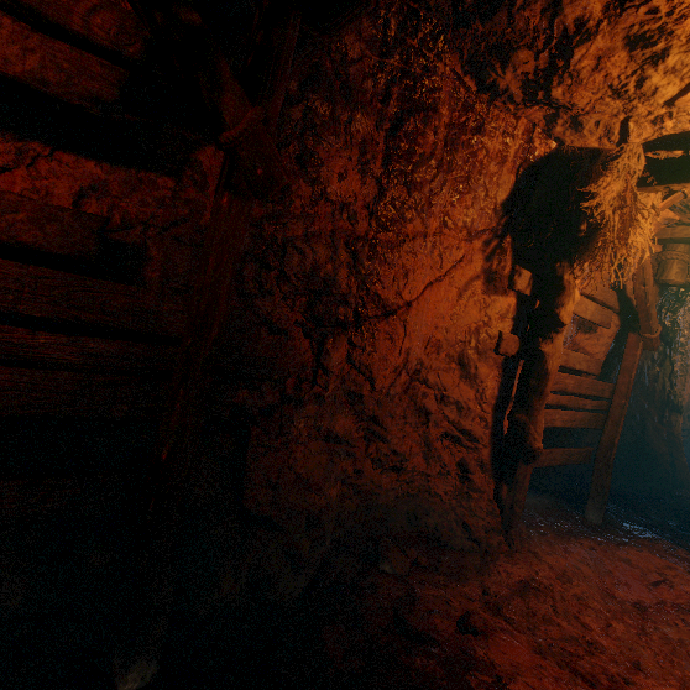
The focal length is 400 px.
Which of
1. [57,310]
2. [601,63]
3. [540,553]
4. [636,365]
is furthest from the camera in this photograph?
[636,365]

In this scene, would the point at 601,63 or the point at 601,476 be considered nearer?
the point at 601,63

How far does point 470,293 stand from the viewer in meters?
4.20

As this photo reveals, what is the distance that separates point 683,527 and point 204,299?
862cm

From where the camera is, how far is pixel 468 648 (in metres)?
2.80

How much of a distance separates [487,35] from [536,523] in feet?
18.5

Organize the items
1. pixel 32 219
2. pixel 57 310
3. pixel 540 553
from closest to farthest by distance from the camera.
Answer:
pixel 32 219
pixel 57 310
pixel 540 553

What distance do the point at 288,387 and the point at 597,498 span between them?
18.0 feet

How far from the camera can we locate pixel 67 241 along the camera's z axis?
1883 mm

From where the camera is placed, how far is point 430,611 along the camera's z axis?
10.4ft

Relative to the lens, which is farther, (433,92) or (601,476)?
(601,476)

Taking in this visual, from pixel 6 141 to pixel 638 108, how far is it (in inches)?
181

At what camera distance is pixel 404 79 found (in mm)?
3147

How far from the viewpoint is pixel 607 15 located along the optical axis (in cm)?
251

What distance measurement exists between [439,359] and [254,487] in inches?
88.2

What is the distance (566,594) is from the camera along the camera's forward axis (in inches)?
150

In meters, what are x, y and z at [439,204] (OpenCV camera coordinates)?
(0.91, -1.35, 3.71)

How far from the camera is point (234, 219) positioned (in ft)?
6.75

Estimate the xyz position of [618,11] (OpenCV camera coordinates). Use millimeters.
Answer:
(1791, -2178, 2470)

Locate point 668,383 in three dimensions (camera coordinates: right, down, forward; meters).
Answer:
(6.85, 0.81, 8.32)

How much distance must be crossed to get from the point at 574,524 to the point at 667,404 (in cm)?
464

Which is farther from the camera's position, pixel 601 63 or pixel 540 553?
pixel 540 553

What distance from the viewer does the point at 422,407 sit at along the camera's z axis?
4.20m
